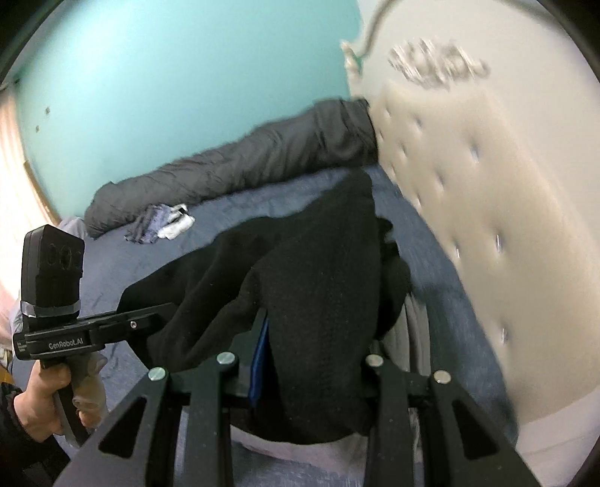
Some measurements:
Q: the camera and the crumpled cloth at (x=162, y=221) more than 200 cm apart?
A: no
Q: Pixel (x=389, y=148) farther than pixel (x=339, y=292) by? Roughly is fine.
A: 53 cm
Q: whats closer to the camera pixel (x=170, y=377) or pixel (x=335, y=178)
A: pixel (x=170, y=377)
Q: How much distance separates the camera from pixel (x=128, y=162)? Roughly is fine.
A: 109 cm
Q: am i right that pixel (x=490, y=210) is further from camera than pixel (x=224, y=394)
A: yes
